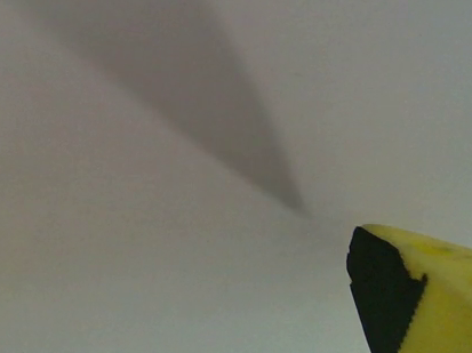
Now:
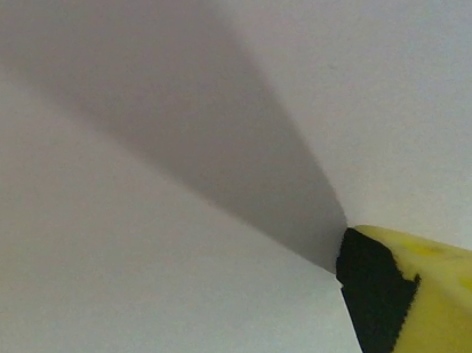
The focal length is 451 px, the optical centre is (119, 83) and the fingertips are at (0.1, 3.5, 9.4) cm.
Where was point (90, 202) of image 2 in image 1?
[80, 182]
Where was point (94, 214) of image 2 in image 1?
[83, 193]
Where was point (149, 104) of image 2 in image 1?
[136, 95]
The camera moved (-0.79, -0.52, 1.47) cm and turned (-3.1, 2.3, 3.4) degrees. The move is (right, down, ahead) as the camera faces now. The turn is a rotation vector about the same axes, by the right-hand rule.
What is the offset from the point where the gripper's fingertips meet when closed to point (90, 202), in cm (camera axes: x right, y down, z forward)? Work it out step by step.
Match in image 1: (80, 182)
Lens distortion: small
Corrected for the turn = (80, 182) rotated by (3.1, -2.3, -3.4) degrees = (67, 160)
Shift in y = 160 - 202 = -42 px
Pixels from centre = 160 - 83 = 77 px
Depth = (focal length * move down - pixels from centre * move ahead) / shift = (451 * (-0.52) - 77 * 1.47) / (-42) = (-234.52 - 113.19) / (-42) = -347.71 / (-42) = 8.3 cm
Right of the camera = (x - centre x) * depth / focal length = (90 - 119) * 8.3 / 451 = -0.5 cm
Down from the camera = (y - centre y) * depth / focal length = (202 - 83) * 8.3 / 451 = 2.2 cm
From the fingertips = (right, down, depth) - fingertips = (-0.5, 2.2, 8.3) - (0.1, 3.5, 9.4) = (-0.6, -1.3, -1.1) cm
Between the fingers? maybe
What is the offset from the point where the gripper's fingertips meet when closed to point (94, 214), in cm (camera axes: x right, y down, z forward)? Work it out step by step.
Match in image 1: (83, 193)
Lens distortion: small
Corrected for the turn = (83, 193) rotated by (3.1, -2.3, -3.4) degrees = (71, 170)
Shift in y = 170 - 214 = -44 px
Pixels from centre = 170 - 83 = 87 px
Depth = (focal length * move down - pixels from centre * move ahead) / shift = (451 * (-0.52) - 87 * 1.47) / (-44) = (-234.52 - 127.89) / (-44) = -362.41 / (-44) = 8.2 cm
Right of the camera = (x - centre x) * depth / focal length = (94 - 119) * 8.2 / 451 = -0.5 cm
Down from the camera = (y - centre y) * depth / focal length = (214 - 83) * 8.2 / 451 = 2.4 cm
From the fingertips = (right, down, depth) - fingertips = (-0.5, 2.4, 8.2) - (0.1, 3.5, 9.4) = (-0.6, -1.1, -1.2) cm
Between the fingers? maybe
